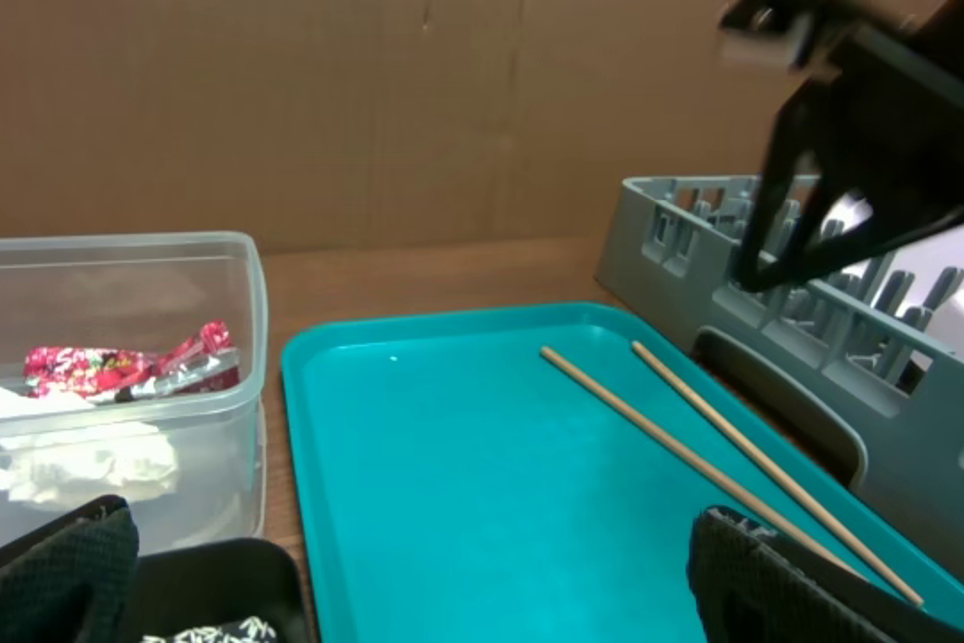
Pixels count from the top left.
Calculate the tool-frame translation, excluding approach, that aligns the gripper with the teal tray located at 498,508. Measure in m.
Right: 0.046 m / down: 0.161 m
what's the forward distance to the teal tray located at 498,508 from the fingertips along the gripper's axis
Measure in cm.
17.3 cm
